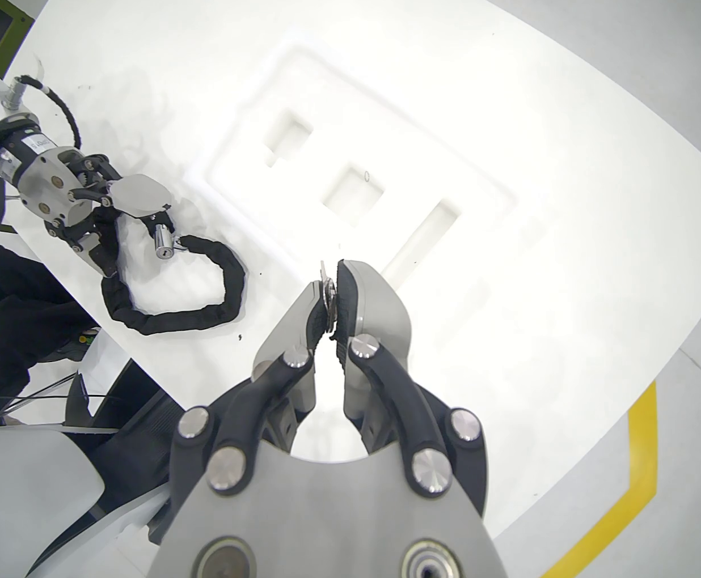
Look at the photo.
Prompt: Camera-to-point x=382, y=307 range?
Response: Approximately 10.5 cm

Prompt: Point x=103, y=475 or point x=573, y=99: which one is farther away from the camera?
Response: Point x=103, y=475

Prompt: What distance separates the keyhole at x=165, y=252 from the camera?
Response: Approximately 29.3 cm

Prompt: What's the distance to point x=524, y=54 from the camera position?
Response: Approximately 26.6 cm

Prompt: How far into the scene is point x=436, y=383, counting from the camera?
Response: Approximately 30.0 cm

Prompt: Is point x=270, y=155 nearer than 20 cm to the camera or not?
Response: No

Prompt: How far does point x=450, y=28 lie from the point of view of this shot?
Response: Approximately 27.4 cm

